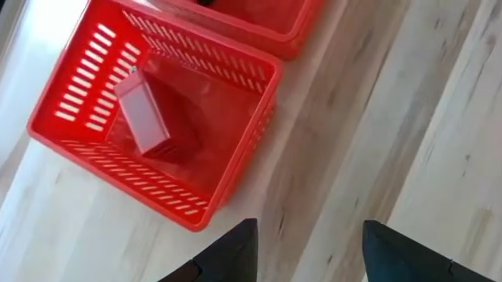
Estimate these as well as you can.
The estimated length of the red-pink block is 2.8 inches.
